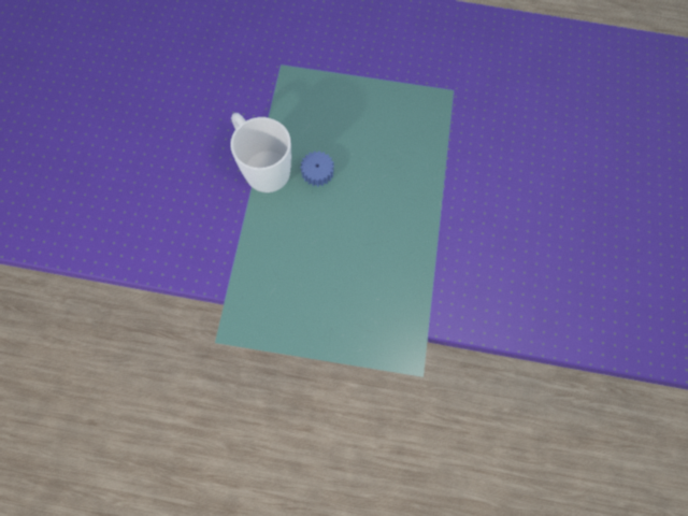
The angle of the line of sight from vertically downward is 18 degrees.
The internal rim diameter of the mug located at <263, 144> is 2.7 inches.
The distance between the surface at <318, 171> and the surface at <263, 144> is 3.3 inches.
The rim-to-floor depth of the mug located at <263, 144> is 2.7 inches.
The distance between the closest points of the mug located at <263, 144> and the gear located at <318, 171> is 0.5 inches.
